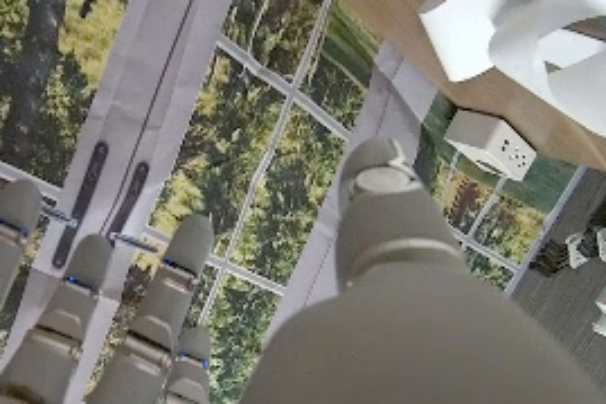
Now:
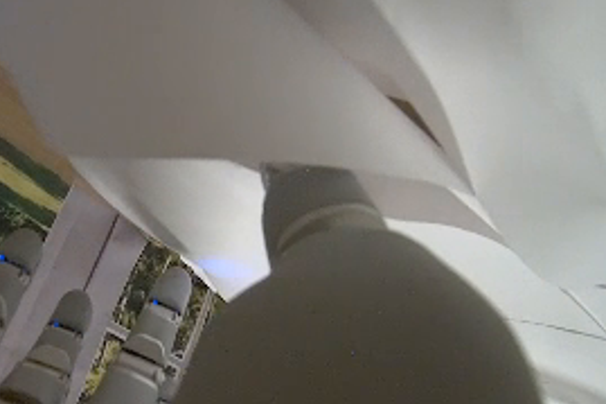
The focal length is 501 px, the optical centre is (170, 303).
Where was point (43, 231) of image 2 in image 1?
out of view
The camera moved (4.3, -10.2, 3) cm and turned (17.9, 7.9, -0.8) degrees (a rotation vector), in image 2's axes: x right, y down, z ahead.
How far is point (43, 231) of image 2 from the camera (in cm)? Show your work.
In image 1: out of view, so can't triangulate
Depth by eye ≈ 48.2 cm
